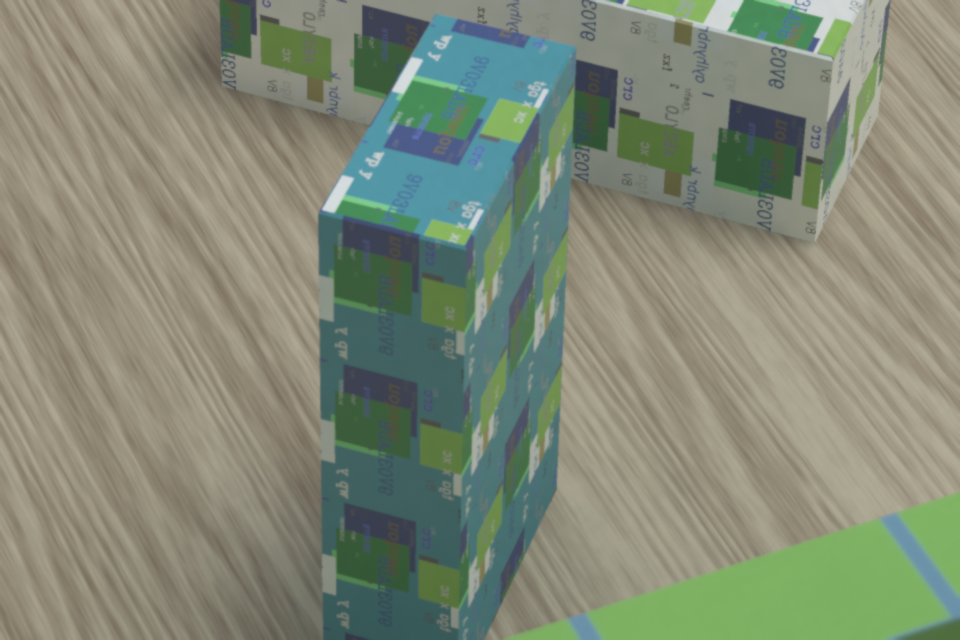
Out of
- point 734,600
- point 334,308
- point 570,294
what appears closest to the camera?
point 734,600

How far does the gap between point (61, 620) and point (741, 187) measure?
0.865 feet

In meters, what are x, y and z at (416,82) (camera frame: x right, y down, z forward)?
(-0.016, -0.062, 1.033)

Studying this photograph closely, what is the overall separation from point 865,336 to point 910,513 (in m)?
0.685

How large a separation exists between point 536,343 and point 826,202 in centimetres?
18.5

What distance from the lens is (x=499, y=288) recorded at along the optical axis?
1029mm

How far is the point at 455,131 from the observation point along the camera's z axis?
101.8 cm

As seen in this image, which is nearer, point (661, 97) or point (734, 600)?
point (734, 600)

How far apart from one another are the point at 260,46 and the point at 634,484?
0.690 feet

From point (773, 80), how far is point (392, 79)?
5.12 inches

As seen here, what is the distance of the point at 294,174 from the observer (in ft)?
4.134

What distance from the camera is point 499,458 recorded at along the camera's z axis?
1.077m

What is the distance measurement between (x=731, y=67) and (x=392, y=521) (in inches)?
8.66

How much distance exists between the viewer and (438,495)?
3.436 ft

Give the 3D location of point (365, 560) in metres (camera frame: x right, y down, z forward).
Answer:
(-0.031, 0.065, 1.074)

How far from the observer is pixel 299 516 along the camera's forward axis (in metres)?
1.149

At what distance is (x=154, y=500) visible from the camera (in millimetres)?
1152

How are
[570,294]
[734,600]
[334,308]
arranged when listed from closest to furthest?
[734,600]
[334,308]
[570,294]

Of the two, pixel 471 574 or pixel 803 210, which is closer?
pixel 471 574

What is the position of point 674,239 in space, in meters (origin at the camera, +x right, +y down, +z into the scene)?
(0.061, -0.025, 1.241)

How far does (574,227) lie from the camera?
124.4cm

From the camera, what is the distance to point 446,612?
3.531 feet
